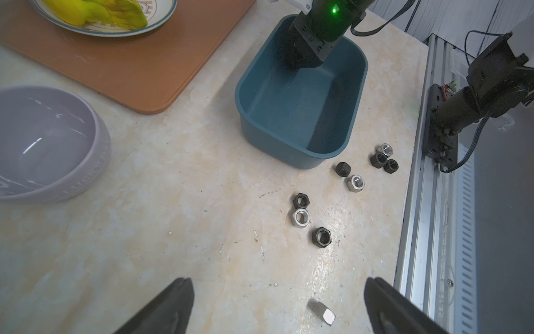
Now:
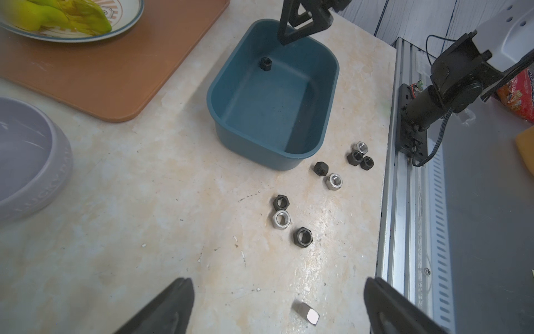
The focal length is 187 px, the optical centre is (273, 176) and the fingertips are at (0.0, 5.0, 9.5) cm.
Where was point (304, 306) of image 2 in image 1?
[320, 306]
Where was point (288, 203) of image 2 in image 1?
[308, 202]
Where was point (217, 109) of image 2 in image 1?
[243, 104]
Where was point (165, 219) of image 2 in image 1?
[190, 209]
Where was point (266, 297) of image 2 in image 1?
[282, 293]
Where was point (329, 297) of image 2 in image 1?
[345, 299]
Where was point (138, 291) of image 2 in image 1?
[164, 275]
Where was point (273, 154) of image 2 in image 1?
[296, 152]
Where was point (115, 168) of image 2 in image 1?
[146, 158]
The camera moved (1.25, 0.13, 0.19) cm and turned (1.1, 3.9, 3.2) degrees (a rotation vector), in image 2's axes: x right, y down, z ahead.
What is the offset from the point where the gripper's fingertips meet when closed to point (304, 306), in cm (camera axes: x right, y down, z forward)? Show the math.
Same point in image 1: (320, 306)
Lens distortion: small
Without the rotation = (320, 306) rotated by (-1.1, -3.9, -3.2) degrees = (314, 307)
Shift in x = 314 - 304 = 10 px
Pixels from centre = 314 - 273 = 41 px
Depth = (focal length × move right - pixels from centre × move ahead) / shift = (187 × 1.25 - 41 × 0.19) / 10 = (233.75 - 7.79) / 10 = 225.96 / 10 = 22.6 cm
Right of the camera ≈ 3.8 cm
Down from the camera ≈ 14.6 cm
Offset = (right, down, depth) - fingertips = (3.8, 14.6, 22.6) - (0.0, 5.0, 9.5) = (3.8, 9.6, 13.1) cm
Is that point where the fingertips would close? no
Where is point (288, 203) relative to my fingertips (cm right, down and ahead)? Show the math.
Same point in image 1: (308, 202)
Lens distortion: small, but non-square pixels can throw off triangulation
Depth ≈ 26.5 cm
Right of the camera ≈ 2.2 cm
Down from the camera ≈ 3.5 cm
Offset = (right, down, depth) - fingertips = (2.2, 3.5, 26.5) - (0.0, 5.0, 9.5) = (2.2, -1.5, 17.0) cm
Is that point where the fingertips would close? no
